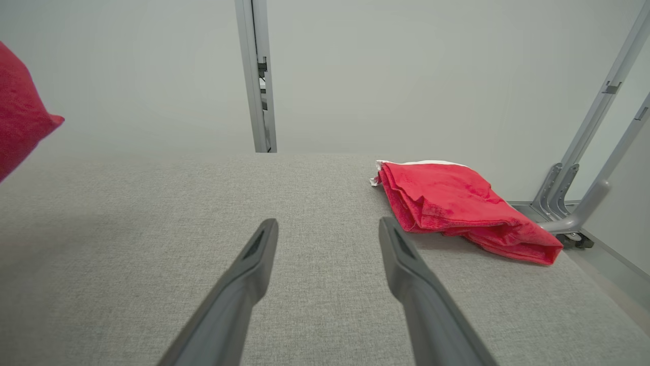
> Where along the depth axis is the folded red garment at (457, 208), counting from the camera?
Roughly 23.9 cm
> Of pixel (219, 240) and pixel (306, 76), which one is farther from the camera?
Pixel (306, 76)
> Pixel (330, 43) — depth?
Roughly 50.2 cm
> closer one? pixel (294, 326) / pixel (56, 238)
Pixel (294, 326)
